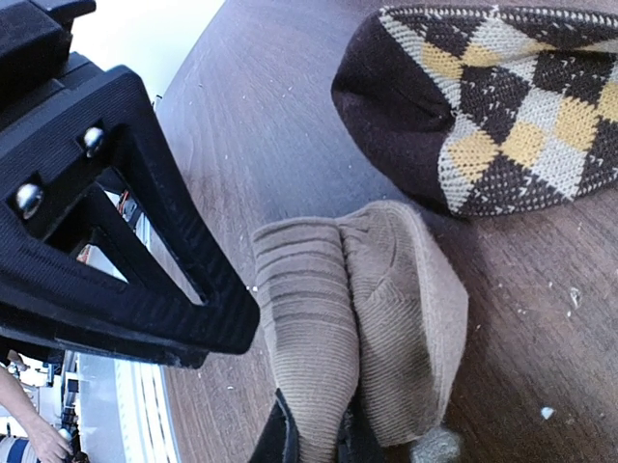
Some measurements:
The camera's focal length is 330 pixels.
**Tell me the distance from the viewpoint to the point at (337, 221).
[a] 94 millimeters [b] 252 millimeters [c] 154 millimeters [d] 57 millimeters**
a

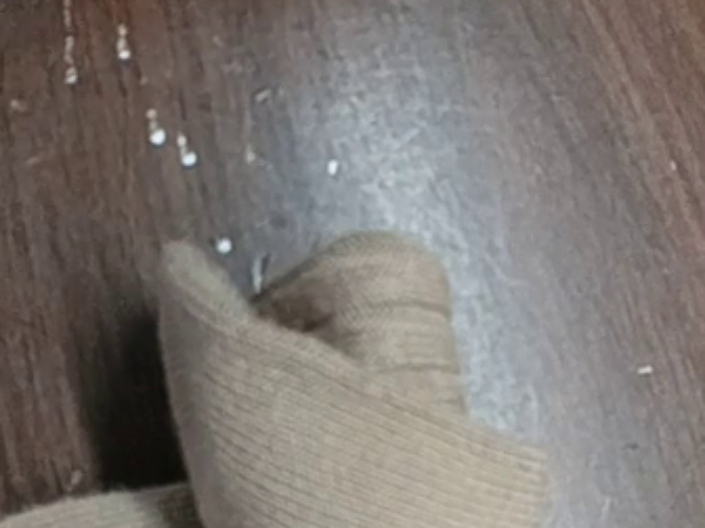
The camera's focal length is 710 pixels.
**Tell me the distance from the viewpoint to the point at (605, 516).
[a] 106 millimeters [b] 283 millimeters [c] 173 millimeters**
a

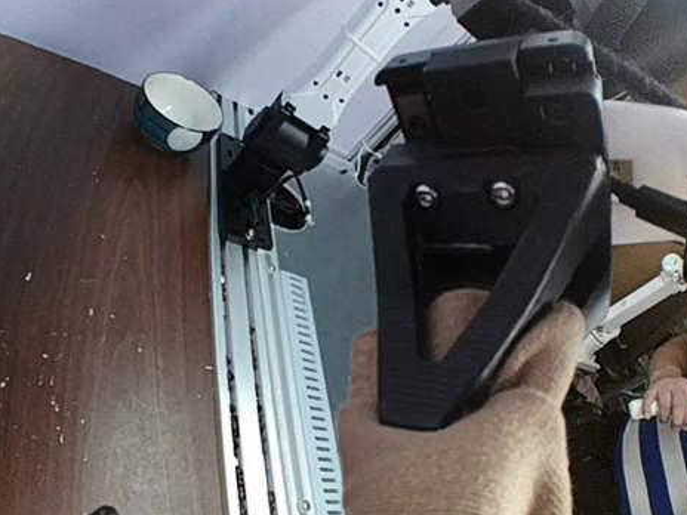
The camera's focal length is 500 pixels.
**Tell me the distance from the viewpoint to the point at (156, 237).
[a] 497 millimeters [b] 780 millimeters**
a

